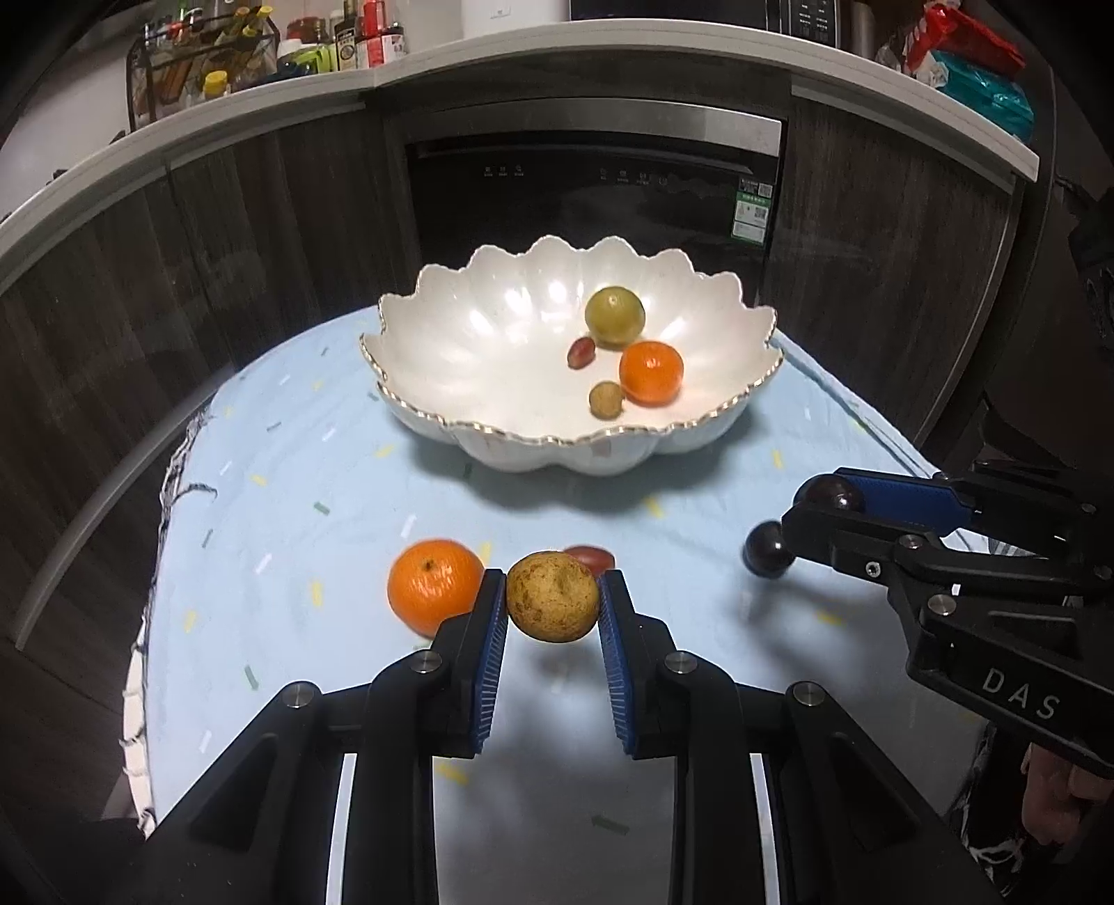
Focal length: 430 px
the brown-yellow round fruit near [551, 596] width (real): 25 mm
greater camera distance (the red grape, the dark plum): The red grape
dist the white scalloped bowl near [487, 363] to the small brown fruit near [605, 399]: 115 mm
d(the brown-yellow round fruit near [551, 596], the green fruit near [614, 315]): 258 mm
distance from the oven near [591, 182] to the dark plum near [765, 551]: 532 mm
